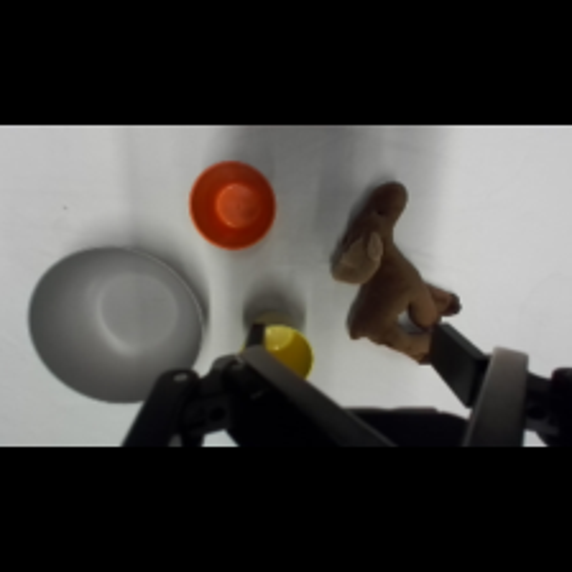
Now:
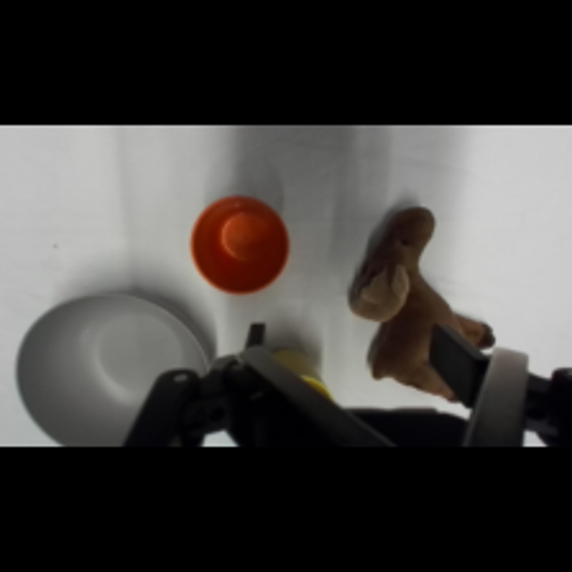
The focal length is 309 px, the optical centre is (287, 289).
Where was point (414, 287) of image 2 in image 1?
[388, 253]
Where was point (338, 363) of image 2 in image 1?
[319, 325]
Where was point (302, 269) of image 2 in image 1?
[289, 236]
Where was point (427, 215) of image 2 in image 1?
[401, 189]
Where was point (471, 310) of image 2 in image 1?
[440, 281]
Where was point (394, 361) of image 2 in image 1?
[369, 322]
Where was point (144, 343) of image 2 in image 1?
[142, 299]
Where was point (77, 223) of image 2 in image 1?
[85, 184]
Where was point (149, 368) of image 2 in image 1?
[146, 323]
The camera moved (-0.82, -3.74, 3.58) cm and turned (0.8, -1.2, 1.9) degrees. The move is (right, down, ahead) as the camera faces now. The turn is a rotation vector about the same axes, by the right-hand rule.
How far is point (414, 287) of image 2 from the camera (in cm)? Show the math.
Match in image 1: (388, 253)
Lens distortion: small
Corrected for the turn = (388, 253) rotated by (-0.8, 1.2, -1.9) degrees = (394, 254)
Shift in y = 254 - 287 = -33 px
Pixels from centre = 254 - 289 = -35 px
Depth = (focal length * move down - pixels from centre * move ahead) / shift = (309 * (-3.74) - (-35) * 3.58) / (-33) = (-1155.66 - (-125.3)) / (-33) = -1030.36 / (-33) = 31.2 cm
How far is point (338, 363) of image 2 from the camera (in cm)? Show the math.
Match in image 1: (319, 325)
Lens distortion: small
Corrected for the turn = (319, 325) rotated by (-0.8, 1.2, -1.9) degrees = (327, 328)
Shift in y = 328 - 363 = -35 px
Pixels from centre = 328 - 289 = 39 px
Depth = (focal length * move down - pixels from centre * move ahead) / shift = (309 * (-3.74) - 39 * 3.58) / (-35) = (-1155.66 - 139.62) / (-35) = -1295.28 / (-35) = 37.0 cm
